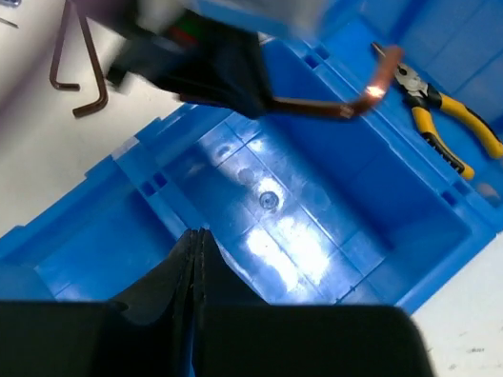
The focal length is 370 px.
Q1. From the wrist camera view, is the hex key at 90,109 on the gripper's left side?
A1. Yes.

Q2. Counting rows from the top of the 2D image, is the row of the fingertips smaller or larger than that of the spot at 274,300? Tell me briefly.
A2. The row number is smaller for the fingertips.

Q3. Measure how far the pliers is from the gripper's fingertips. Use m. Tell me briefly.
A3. Looks like 0.322 metres.

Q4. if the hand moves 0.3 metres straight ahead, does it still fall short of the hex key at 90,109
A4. No.

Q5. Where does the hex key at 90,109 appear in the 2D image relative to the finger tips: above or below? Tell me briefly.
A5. In the 2D image, the hex key at 90,109 is above the finger tips.

